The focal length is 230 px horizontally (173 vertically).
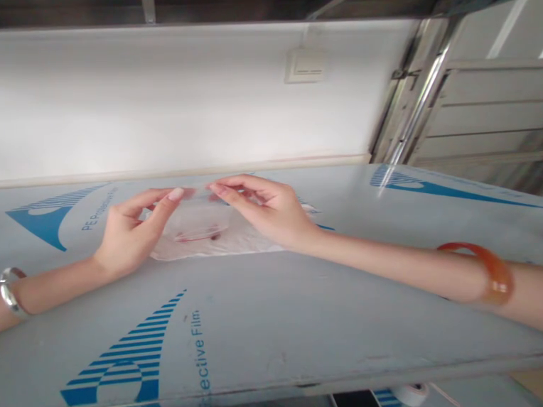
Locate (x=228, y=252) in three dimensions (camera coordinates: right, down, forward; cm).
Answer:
(-4.9, 7.5, 26.6)

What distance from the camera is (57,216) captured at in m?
0.285

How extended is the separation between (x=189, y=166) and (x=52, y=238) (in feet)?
1.316

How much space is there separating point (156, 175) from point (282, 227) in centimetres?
45.7

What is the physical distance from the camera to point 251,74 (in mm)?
541

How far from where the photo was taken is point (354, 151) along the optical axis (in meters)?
0.779

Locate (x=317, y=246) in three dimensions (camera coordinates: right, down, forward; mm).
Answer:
(37, 50, 237)

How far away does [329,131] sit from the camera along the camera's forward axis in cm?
71.3

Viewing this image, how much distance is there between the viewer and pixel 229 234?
0.986ft

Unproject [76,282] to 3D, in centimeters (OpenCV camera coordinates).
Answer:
(-16.0, 9.3, 15.9)

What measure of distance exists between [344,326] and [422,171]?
1.953 ft

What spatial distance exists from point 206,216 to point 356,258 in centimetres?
19.3

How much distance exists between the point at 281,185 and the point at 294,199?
0.067 feet

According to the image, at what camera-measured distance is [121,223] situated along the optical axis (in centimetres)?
17.7

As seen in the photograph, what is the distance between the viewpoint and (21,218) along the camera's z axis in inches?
10.42

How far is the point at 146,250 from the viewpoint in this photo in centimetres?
18.9

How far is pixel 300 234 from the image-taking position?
0.770 feet
